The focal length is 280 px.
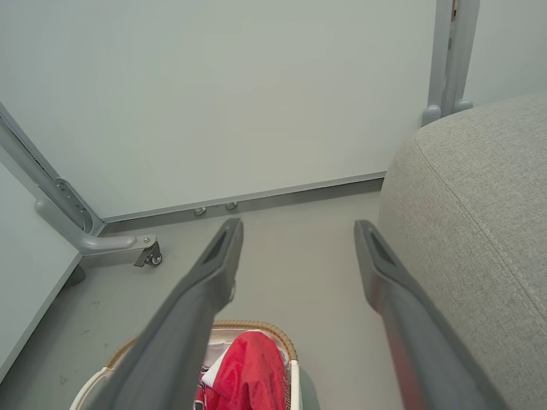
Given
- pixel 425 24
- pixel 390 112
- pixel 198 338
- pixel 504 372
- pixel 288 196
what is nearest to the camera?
pixel 198 338

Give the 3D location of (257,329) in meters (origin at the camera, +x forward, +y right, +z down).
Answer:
(0.401, -0.022, 0.180)

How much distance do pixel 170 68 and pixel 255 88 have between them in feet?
0.573

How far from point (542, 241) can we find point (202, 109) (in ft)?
2.002

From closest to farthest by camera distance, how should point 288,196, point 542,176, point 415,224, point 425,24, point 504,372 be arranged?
1. point 504,372
2. point 542,176
3. point 415,224
4. point 425,24
5. point 288,196

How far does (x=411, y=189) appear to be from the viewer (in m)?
0.328

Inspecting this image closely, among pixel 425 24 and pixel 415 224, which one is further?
pixel 425 24

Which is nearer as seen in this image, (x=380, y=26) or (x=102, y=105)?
(x=380, y=26)

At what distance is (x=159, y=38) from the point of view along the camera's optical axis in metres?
0.538

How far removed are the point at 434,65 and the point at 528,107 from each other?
11.74 inches

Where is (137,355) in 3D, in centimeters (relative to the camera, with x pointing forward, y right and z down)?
(6.1, -2.9, 3.3)

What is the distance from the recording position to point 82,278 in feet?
2.595

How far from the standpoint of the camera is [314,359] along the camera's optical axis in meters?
0.486

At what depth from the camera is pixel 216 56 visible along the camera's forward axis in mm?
555

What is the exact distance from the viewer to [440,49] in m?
0.524

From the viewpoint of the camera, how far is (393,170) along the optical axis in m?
0.386

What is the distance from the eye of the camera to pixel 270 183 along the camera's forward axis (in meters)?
0.749

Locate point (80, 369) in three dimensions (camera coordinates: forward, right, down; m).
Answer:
(0.587, -0.402, 0.343)

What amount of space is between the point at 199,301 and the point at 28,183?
778 mm

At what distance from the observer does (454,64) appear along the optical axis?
1.768 ft

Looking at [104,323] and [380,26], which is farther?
[104,323]

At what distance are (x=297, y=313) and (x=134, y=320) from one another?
0.378m

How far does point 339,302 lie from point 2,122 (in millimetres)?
848
